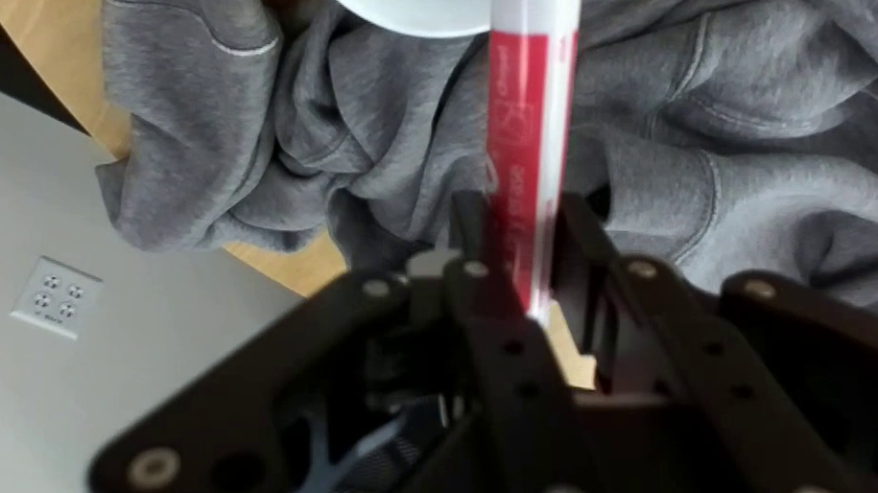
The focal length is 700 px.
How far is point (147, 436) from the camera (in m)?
0.086
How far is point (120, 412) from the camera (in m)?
1.351
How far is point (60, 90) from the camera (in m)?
0.437
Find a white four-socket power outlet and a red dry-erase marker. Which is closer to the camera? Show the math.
White four-socket power outlet: pixel (57, 295), depth ≈ 137.4 cm
Red dry-erase marker: pixel (532, 110), depth ≈ 14.5 cm
Compare the depths: 14.5 < 137.4
Closer to the camera: red dry-erase marker
